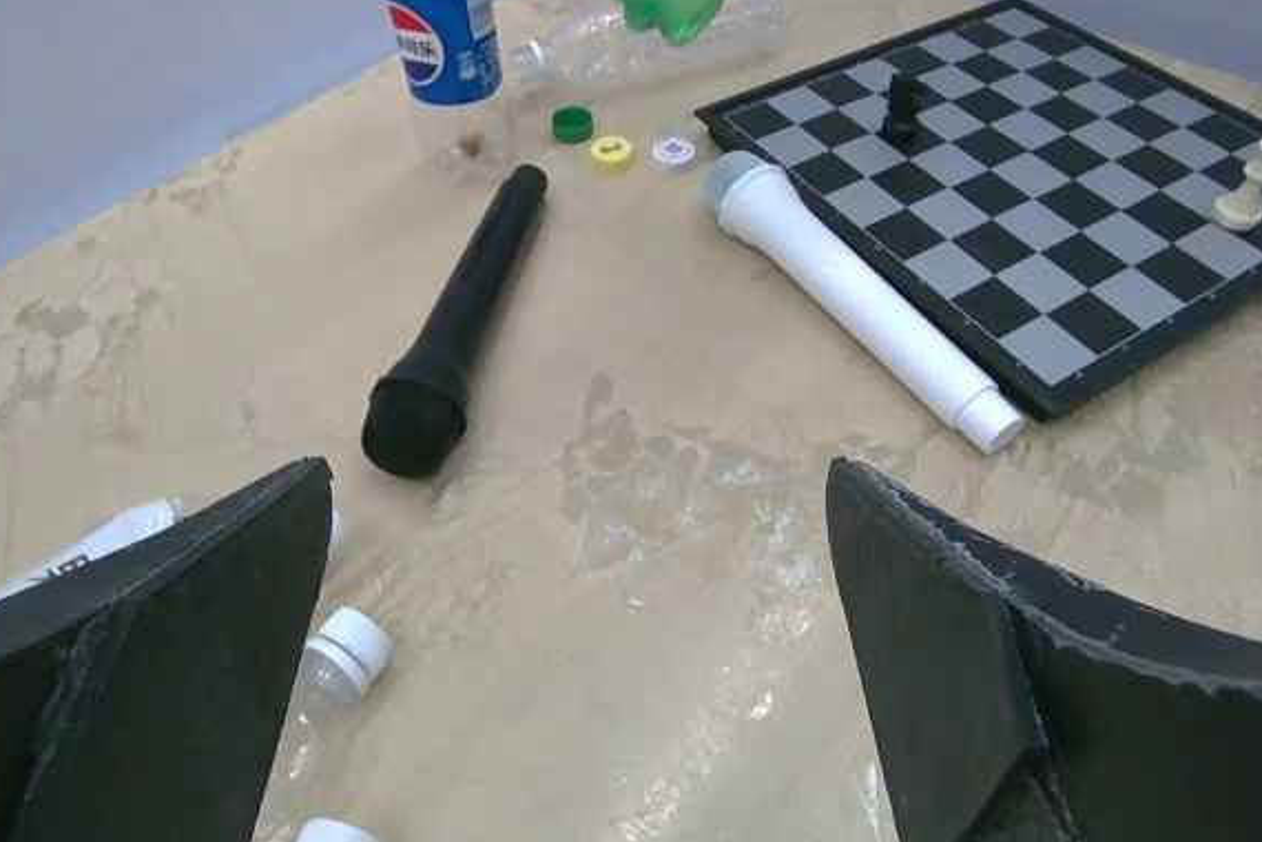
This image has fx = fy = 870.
Along the camera's axes, how far is it from the white cap near (350, 639) to the black microphone near (415, 424) in each of left/right, up/down and forward/back? Answer: right by 1.0cm, up by 7.8cm, forward by 6.5cm
Is the white cap near (350, 639) too wide to fit between gripper fingers that open to 4cm? (yes/no) Answer: no
